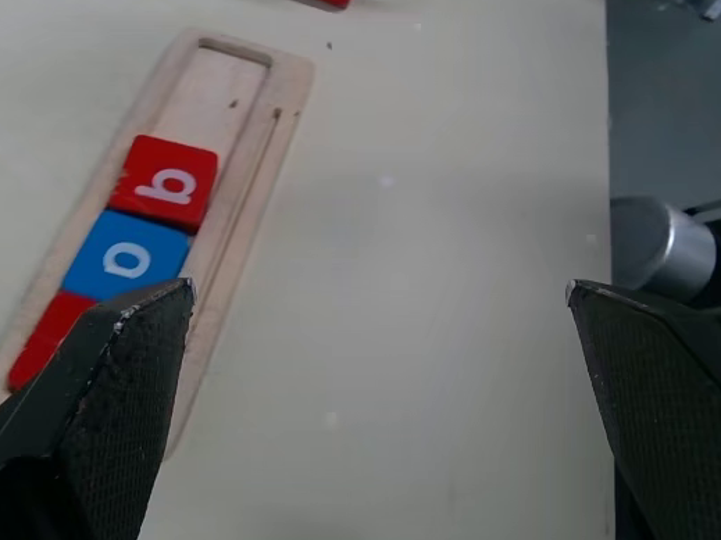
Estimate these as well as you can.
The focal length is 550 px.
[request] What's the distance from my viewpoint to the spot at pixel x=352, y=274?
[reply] Approximately 0.191 metres.
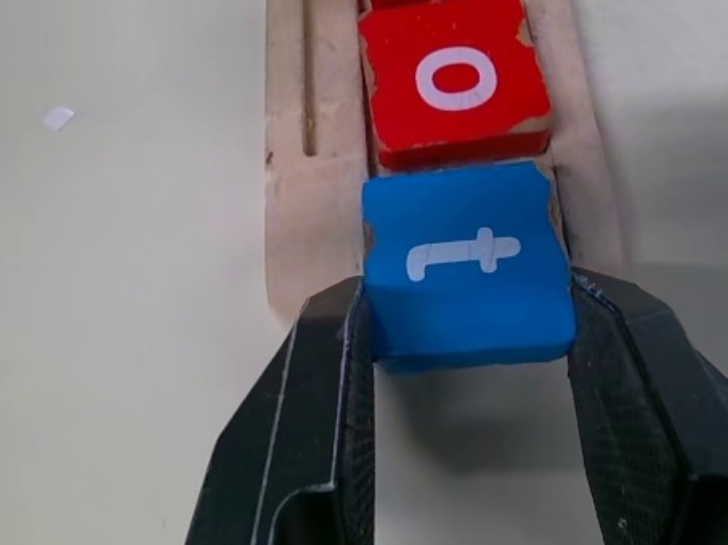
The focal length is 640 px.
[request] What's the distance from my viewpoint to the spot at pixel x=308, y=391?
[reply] Approximately 0.069 metres.
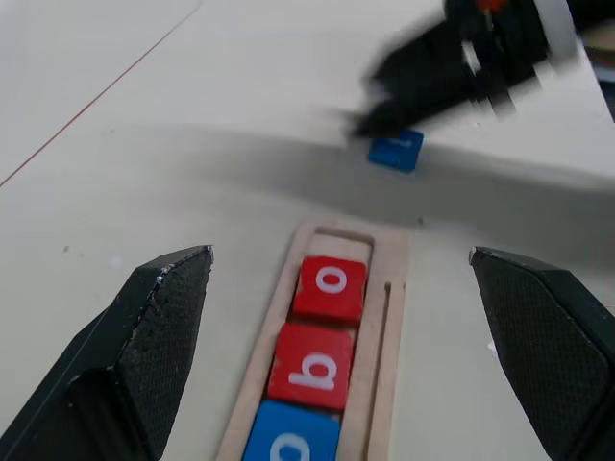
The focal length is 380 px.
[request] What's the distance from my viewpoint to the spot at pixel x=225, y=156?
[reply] Approximately 0.234 metres.
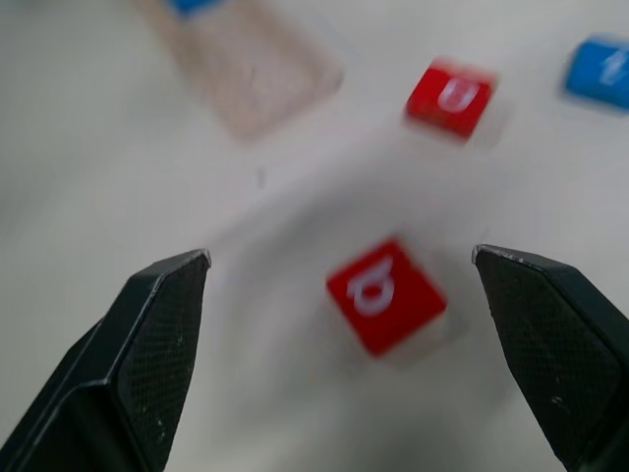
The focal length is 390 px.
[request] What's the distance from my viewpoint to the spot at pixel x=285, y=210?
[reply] Approximately 0.147 metres.
